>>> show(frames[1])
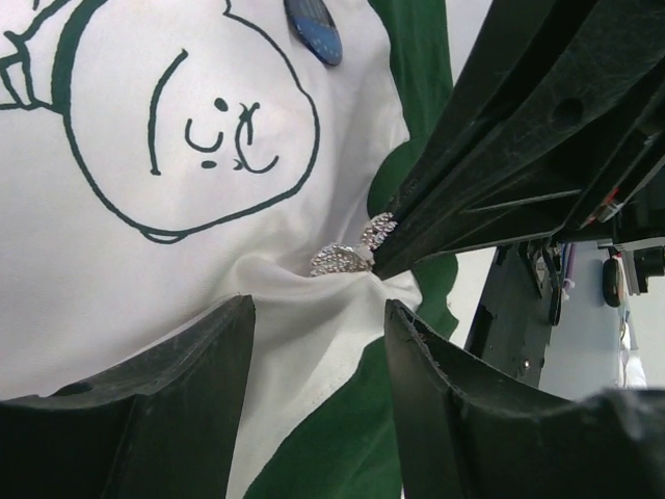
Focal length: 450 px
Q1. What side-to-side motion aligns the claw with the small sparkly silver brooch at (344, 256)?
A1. 10 millimetres right

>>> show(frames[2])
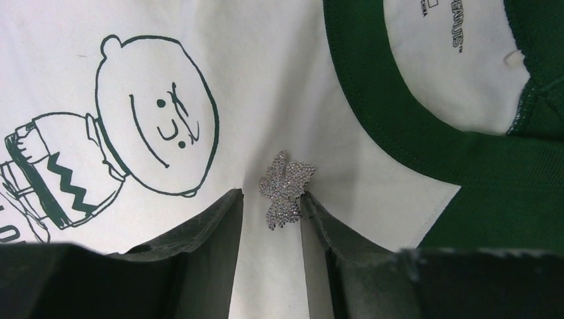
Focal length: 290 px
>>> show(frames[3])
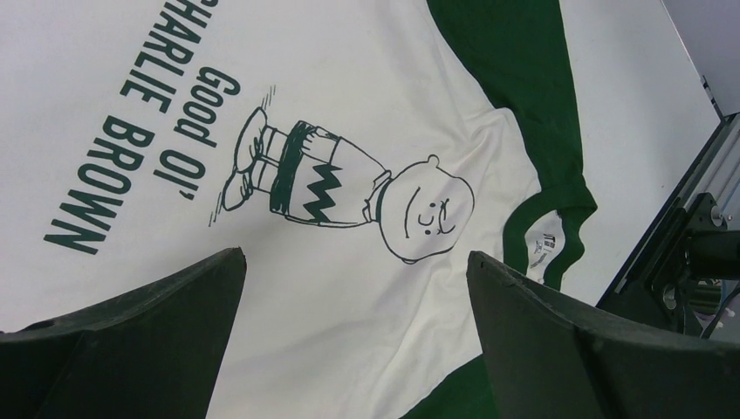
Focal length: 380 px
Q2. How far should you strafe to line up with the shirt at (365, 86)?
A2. 1 millimetre right

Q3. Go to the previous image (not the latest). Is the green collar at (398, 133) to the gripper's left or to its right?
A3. right

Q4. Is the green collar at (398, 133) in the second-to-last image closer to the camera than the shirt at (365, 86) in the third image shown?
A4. yep

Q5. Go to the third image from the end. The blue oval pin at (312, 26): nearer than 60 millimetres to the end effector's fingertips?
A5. nope

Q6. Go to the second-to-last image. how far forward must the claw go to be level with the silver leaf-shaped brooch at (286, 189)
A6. 10 millimetres

